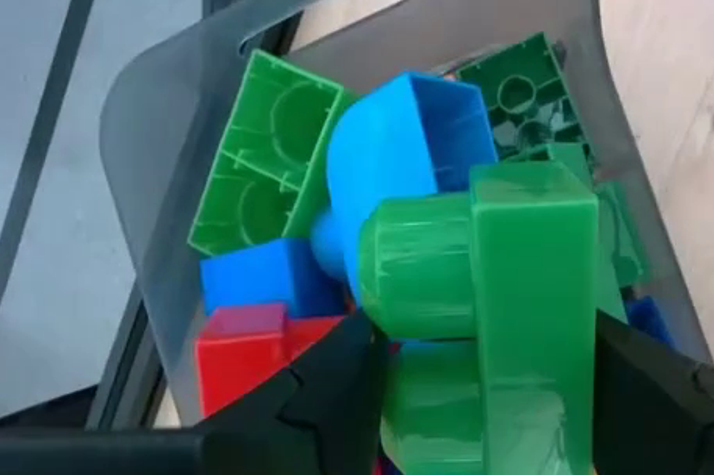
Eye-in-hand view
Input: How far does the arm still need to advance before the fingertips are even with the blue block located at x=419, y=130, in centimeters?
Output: 2.2cm
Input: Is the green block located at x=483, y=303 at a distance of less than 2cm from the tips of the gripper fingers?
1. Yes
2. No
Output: 2. No
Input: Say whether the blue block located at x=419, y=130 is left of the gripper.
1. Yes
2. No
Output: 1. Yes
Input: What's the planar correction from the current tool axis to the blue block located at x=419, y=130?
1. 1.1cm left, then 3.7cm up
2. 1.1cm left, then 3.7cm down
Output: 1. 1.1cm left, then 3.7cm up
